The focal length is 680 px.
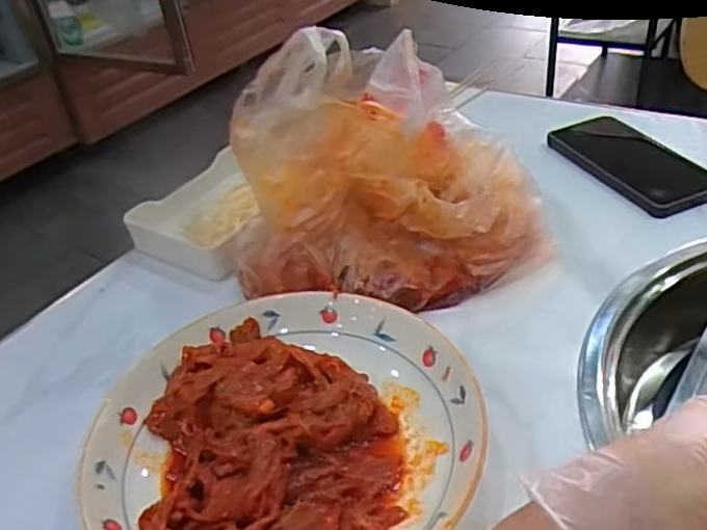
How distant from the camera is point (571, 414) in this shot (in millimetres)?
429

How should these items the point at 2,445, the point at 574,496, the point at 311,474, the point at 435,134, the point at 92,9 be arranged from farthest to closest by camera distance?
the point at 92,9
the point at 435,134
the point at 2,445
the point at 311,474
the point at 574,496

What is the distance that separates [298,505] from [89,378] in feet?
0.728

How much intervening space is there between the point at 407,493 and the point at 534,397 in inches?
4.54

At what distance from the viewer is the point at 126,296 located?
55.0 cm

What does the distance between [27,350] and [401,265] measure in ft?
0.920

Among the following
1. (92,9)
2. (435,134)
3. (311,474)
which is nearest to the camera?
(311,474)

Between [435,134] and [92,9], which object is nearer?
[435,134]

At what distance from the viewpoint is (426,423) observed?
411mm

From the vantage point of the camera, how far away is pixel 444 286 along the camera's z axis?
0.508 meters

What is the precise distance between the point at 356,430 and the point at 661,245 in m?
0.296

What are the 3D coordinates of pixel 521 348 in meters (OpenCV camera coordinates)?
(0.116, 0.058, 0.473)

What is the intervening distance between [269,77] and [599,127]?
1.179 feet

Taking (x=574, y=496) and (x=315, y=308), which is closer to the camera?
(x=574, y=496)

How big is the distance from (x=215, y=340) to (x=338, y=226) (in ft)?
0.390

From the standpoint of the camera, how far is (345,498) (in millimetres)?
379

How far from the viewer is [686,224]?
1.805 feet

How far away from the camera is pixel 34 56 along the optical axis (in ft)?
5.025

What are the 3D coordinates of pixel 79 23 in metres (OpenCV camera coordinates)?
(-0.627, -0.553, 1.559)

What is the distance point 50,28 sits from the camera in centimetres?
153.8

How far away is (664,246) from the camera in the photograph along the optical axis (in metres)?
0.533

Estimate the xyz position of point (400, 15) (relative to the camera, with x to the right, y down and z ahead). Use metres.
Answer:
(0.161, -0.854, 2.327)
